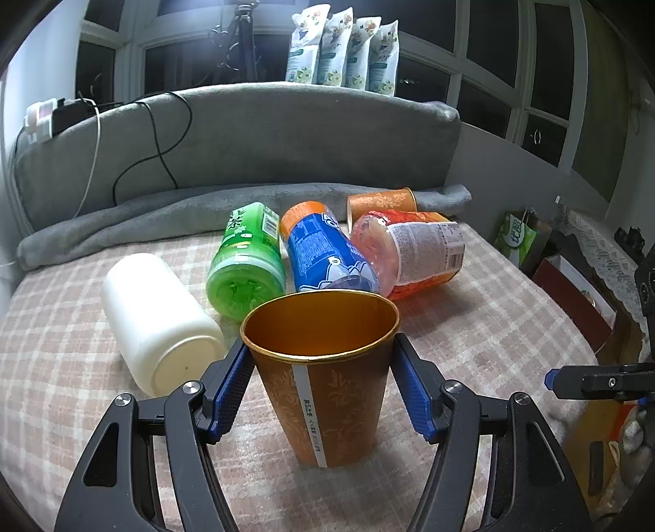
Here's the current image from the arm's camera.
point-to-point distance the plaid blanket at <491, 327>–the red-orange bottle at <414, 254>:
130 millimetres
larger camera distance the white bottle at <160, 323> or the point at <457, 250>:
the point at <457, 250>
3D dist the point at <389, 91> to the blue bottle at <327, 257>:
496 millimetres
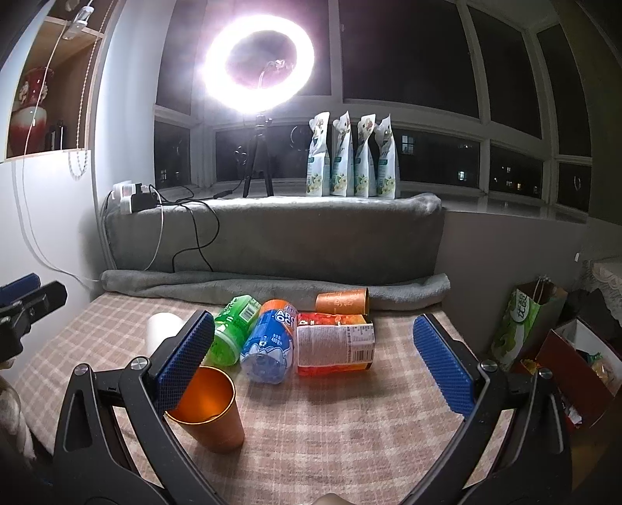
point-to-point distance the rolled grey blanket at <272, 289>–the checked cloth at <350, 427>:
292 millimetres
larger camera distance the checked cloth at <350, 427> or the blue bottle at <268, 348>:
the blue bottle
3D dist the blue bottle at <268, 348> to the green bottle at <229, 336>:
65 millimetres
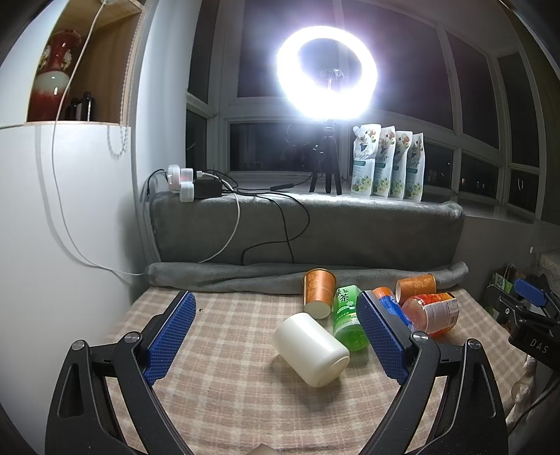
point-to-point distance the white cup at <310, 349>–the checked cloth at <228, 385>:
128 millimetres
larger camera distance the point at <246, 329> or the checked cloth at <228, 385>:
the point at <246, 329>
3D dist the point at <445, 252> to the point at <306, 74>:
611 millimetres
